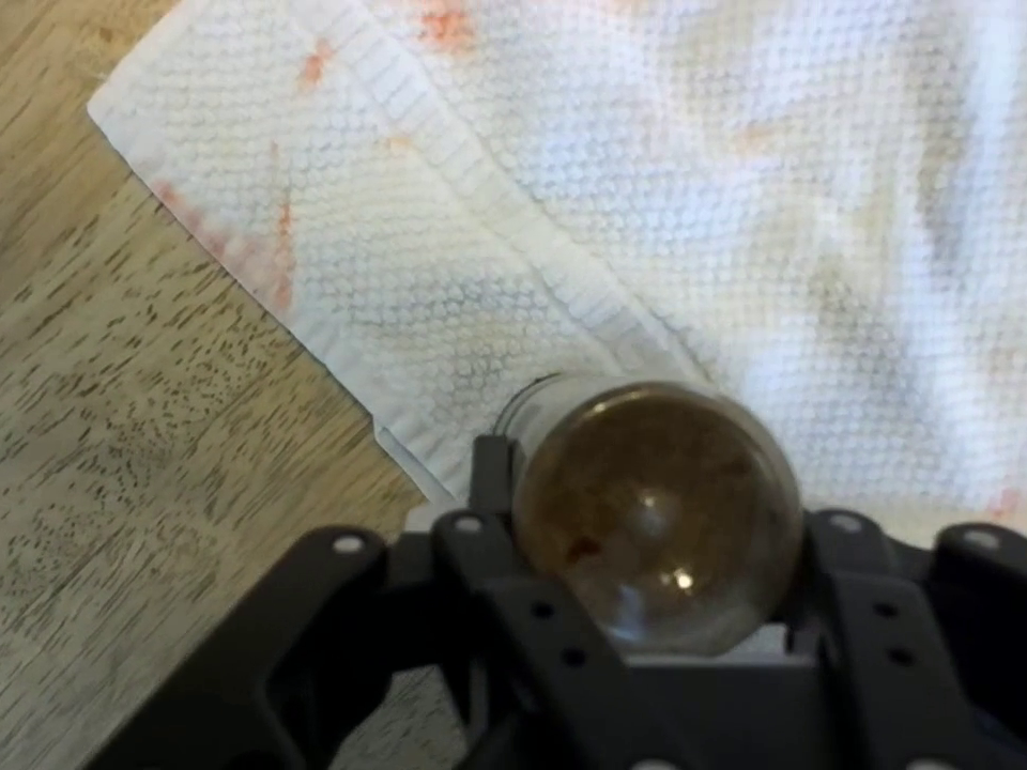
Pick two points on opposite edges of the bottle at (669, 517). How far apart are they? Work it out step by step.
Physical span ≈ 4.7 cm
Edge pixels: (513, 510), (802, 524)
Apparent span = √((802 − 513)² + (524 − 510)²) = 289 px
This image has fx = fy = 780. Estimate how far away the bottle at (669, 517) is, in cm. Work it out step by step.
Distance = focal length × physical span / apparent span = 780 × 4.7 / 289 = 12.7 cm
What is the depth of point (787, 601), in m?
0.129
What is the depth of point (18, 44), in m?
0.215
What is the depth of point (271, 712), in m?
0.087
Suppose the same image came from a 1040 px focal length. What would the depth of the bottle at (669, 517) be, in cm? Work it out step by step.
Distance = focal length × physical span / apparent span = 1040 × 4.7 / 289 = 16.9 cm
